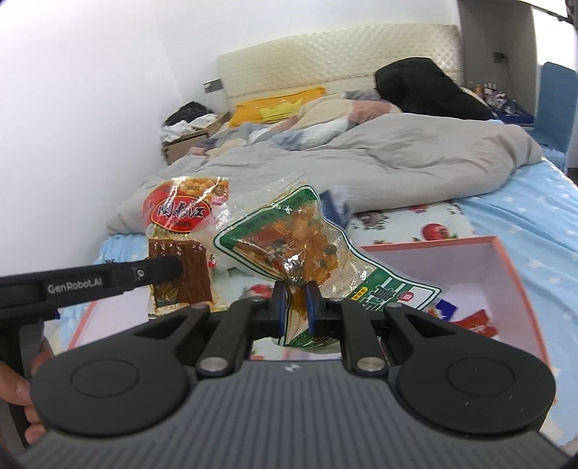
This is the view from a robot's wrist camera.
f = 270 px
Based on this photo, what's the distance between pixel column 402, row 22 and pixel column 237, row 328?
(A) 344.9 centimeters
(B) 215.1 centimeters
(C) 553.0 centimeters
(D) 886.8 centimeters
B
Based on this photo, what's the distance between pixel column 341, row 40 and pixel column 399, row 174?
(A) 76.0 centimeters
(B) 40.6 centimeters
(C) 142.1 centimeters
C
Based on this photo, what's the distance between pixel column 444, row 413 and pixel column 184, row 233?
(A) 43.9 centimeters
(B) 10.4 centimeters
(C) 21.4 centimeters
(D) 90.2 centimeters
C
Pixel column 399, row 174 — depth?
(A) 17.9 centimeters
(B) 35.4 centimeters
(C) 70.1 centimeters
C
